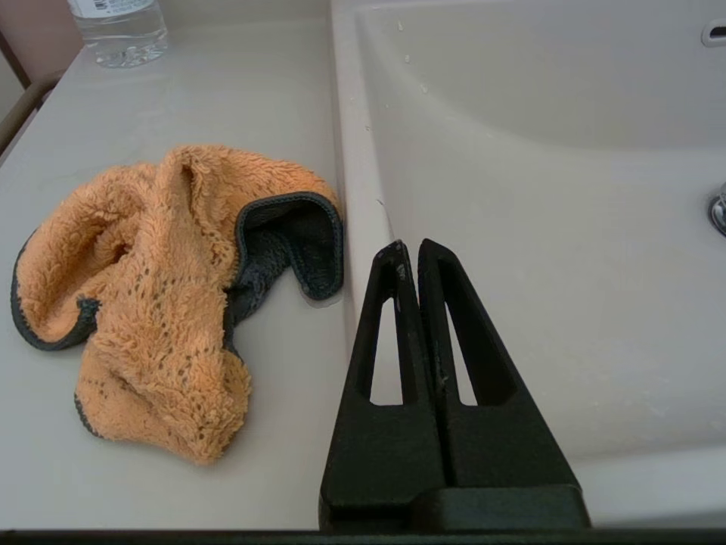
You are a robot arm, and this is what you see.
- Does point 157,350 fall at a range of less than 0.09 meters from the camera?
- No
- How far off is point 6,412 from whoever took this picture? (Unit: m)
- In camera coordinates, point 6,412 has a depth of 0.207 meters.
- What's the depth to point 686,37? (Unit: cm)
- In this image, the depth of point 686,37 is roughly 39.8 centimeters.
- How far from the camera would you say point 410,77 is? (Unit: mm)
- Point 410,77 lies at roughly 410 millimeters from the camera.
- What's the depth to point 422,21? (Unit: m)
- Along the camera's viewing axis, point 422,21 is 0.393 meters out.
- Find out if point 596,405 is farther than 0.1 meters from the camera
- Yes
